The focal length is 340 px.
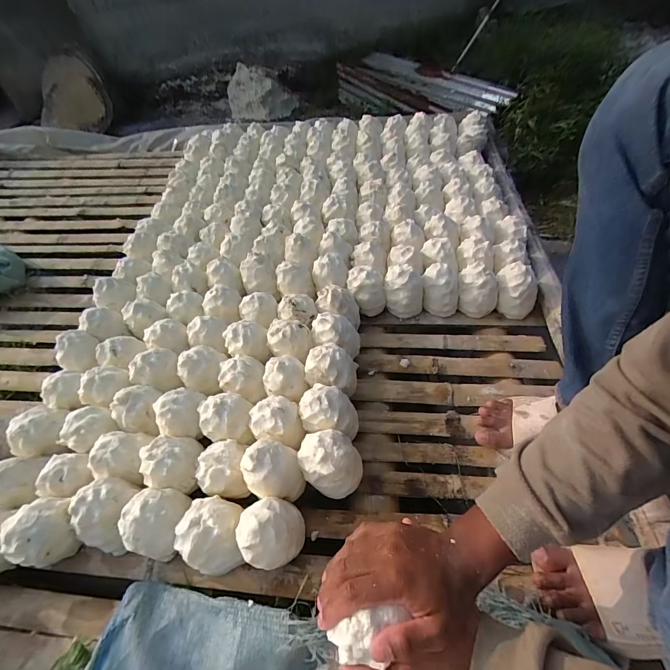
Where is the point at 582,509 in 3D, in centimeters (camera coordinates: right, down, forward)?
(22.2, 15.6, 30.8)

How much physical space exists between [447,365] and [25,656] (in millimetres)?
783

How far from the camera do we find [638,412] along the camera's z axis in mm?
289

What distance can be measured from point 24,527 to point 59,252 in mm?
848

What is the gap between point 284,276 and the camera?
74.8 centimetres

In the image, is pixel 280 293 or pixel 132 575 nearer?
pixel 132 575

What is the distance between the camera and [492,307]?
2.457ft

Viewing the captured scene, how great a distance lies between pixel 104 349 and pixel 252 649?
0.550m

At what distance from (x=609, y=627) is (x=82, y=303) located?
1.155m

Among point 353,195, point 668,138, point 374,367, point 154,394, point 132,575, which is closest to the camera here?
point 668,138

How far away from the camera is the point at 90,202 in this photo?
3.863 feet

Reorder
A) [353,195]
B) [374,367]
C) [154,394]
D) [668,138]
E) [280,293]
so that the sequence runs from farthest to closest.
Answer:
[353,195] → [280,293] → [374,367] → [154,394] → [668,138]

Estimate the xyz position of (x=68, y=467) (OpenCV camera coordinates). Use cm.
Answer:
(-41.3, 20.6, 53.4)

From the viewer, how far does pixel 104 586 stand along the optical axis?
50.7cm

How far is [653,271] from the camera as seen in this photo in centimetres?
34.2

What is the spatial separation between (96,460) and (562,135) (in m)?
2.888

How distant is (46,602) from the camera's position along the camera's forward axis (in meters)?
0.497

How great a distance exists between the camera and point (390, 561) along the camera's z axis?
0.320m

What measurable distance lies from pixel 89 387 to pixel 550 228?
7.587 ft

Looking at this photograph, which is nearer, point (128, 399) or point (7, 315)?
point (128, 399)

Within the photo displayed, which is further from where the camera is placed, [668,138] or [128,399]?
[128,399]

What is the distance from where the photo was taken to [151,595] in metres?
0.469

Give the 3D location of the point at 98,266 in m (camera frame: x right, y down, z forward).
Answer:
(-0.666, -0.192, 0.972)
